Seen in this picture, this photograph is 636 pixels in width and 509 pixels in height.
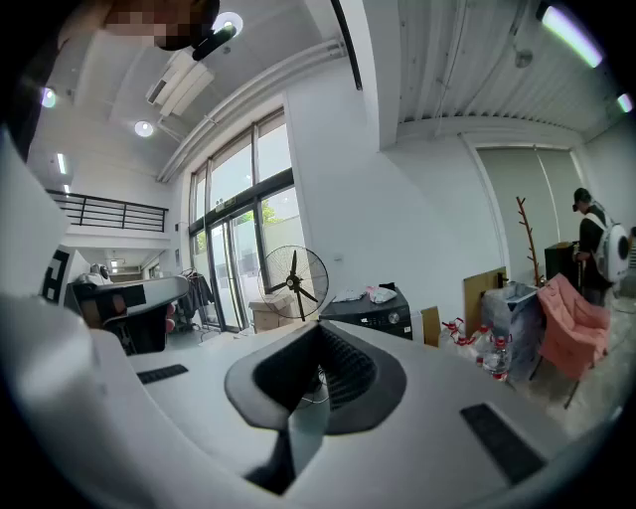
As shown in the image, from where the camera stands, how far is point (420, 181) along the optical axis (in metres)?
1.529

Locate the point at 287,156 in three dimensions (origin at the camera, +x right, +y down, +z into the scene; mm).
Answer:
(-589, -1805, 2552)

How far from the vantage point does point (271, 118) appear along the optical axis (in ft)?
9.140

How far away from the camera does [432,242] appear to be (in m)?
1.521

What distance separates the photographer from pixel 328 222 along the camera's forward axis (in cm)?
194.5

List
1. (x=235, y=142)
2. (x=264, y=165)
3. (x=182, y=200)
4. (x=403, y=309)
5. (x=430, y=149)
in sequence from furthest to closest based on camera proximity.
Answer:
(x=182, y=200) → (x=235, y=142) → (x=264, y=165) → (x=430, y=149) → (x=403, y=309)

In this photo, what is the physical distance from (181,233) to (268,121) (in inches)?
156.77

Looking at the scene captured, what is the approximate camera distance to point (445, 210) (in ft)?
4.750

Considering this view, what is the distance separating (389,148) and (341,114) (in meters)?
0.966

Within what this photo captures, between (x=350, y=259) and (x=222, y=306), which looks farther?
(x=222, y=306)

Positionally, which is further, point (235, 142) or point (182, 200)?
point (182, 200)

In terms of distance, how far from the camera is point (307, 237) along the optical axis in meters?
2.043

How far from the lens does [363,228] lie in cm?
179.7

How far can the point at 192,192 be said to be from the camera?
3.861 meters

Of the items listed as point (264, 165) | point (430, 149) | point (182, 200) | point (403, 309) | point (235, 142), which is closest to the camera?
point (403, 309)

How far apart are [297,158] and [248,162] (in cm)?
163.7

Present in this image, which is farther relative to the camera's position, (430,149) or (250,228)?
(250,228)

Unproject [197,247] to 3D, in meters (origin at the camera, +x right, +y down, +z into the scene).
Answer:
(-3.590, -0.127, 3.734)

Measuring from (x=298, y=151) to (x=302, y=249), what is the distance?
1.554 m

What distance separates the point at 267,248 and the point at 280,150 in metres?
1.963

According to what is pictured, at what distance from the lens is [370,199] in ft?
5.748

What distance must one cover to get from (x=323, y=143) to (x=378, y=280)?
206.0 cm

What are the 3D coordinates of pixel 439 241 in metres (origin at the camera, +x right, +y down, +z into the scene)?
(1.429, -0.121, 1.490)
